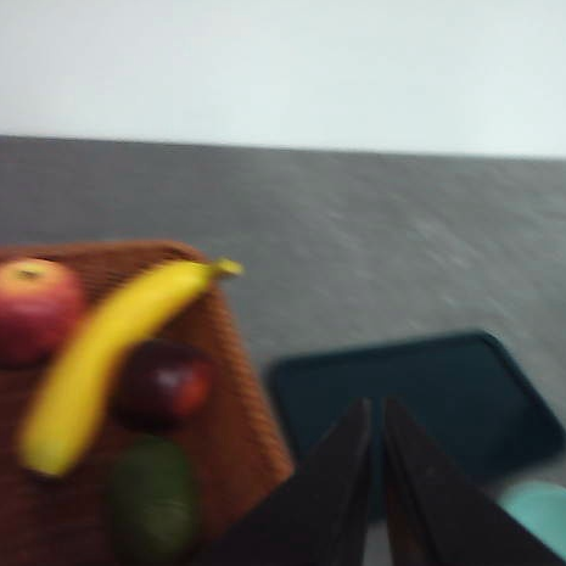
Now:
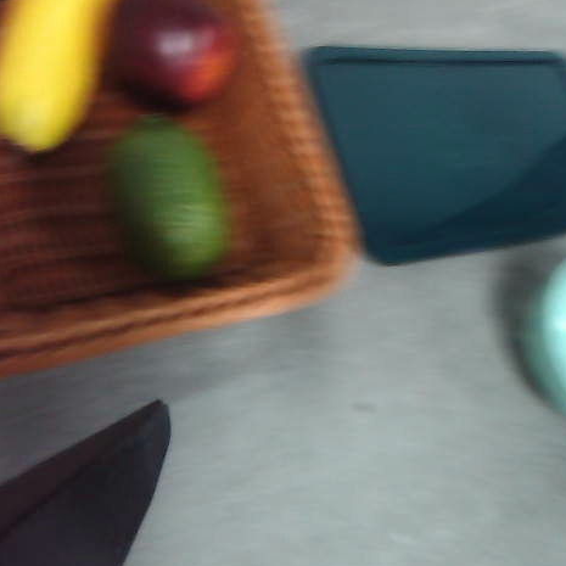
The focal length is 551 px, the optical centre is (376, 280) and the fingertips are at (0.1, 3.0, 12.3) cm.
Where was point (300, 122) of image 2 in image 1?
[263, 418]
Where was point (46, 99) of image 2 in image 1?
[66, 435]
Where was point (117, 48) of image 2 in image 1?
[123, 389]
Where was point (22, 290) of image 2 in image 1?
out of view
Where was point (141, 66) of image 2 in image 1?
[141, 399]
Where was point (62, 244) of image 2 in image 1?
[61, 555]
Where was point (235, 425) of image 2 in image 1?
out of view
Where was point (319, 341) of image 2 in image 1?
out of view
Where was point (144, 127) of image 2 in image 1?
[139, 445]
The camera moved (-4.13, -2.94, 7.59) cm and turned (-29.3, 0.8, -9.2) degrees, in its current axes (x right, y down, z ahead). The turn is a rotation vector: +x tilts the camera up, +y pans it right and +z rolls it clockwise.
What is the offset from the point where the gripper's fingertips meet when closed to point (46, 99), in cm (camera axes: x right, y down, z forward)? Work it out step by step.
Match in image 1: (66, 435)
Lens distortion: small
Corrected for the turn = (66, 435) rotated by (29.3, -0.8, 9.2) degrees = (54, 94)
Disparity in x = 54 - 46 = 8 px, too small to triangulate
Depth: about 26.8 cm
Right of the camera: about -15.9 cm
Down from the camera: about -8.8 cm
Offset = (right, down, depth) - fingertips = (-15.9, -8.8, 26.8) - (0.1, 3.0, 12.3) = (-16.0, -11.8, 14.5) cm
Between the fingers? no
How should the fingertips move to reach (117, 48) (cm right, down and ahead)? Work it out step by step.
Match in image 1: (123, 389)
Lens distortion: small
Corrected for the turn = (123, 389) rotated by (29.3, -0.8, 9.2) degrees = (109, 54)
Disparity in x = 109 - 117 = -8 px, too small to triangulate
Depth: about 28.8 cm
Right of the camera = (x - centre x) * depth / focal length = (117 - 376) * 28.8 / 551 = -13.5 cm
Down from the camera = (y - centre y) * depth / focal length = (48 - 280) * 28.8 / 551 = -12.1 cm
Offset = (right, down, depth) - fingertips = (-13.5, -12.1, 28.8) - (0.1, 3.0, 12.3) = (-13.6, -15.1, 16.5) cm
Between the fingers? no
